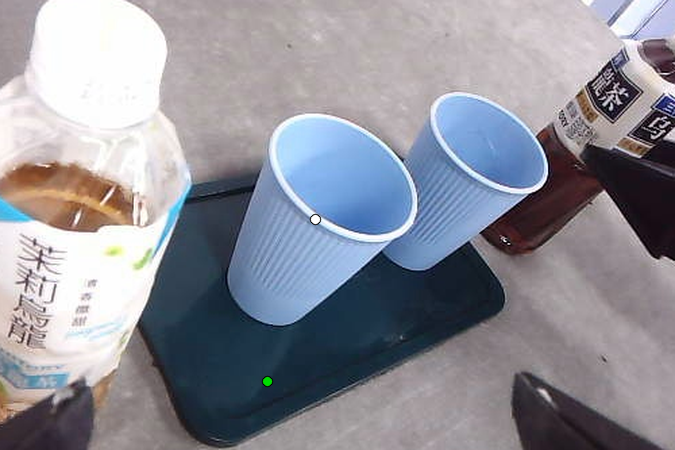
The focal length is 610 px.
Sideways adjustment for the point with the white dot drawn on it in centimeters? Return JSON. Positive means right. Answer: {"right_cm": 0.4}
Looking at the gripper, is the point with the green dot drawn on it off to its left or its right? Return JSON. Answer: {"estimate": "left"}
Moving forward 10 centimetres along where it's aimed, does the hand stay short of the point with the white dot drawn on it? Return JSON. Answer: {"estimate": true}
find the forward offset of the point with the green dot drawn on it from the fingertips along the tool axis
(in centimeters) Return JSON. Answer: {"estimate_cm": 19.3}
